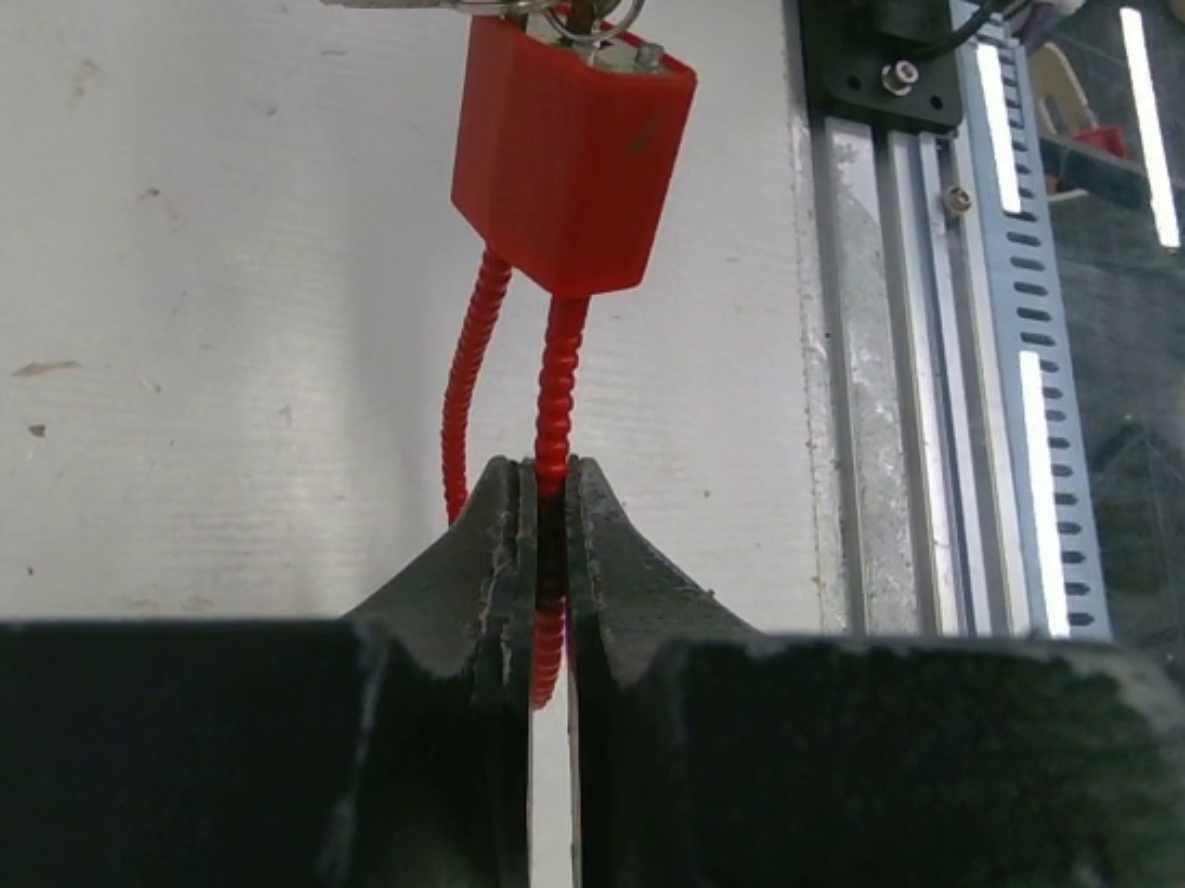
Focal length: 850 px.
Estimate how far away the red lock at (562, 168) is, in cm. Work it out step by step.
Physical size: about 3.0 cm
Edges: (543, 284), (584, 47)
Size in pixels = sqrt((584 - 543)^2 + (284 - 47)^2) = 241 px
Distance = focal length * physical size / size in pixels = 850 * 3.0 / 241 = 10.6 cm
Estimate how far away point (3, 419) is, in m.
0.21
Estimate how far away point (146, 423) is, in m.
0.23
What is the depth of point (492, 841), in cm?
6.4
